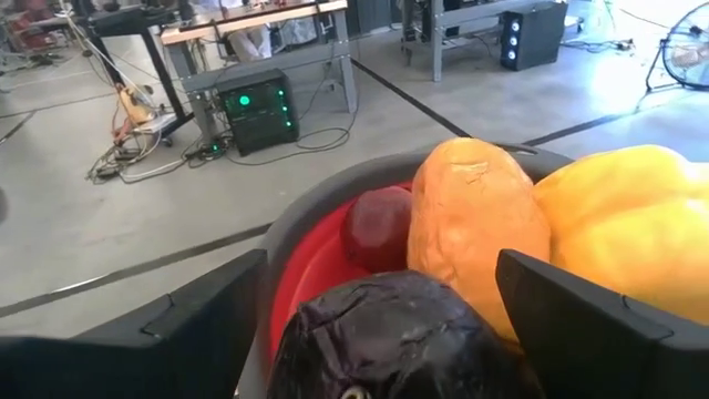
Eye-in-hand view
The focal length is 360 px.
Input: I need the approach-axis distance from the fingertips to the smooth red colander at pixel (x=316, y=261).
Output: 8.0 cm
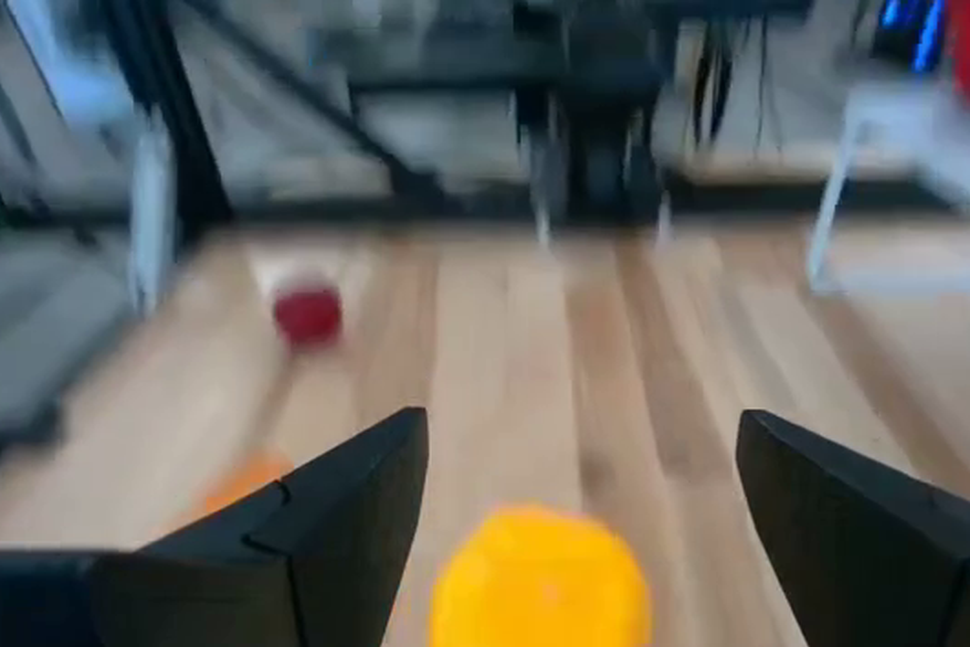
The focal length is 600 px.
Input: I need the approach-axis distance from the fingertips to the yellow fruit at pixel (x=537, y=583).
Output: 4.5 cm
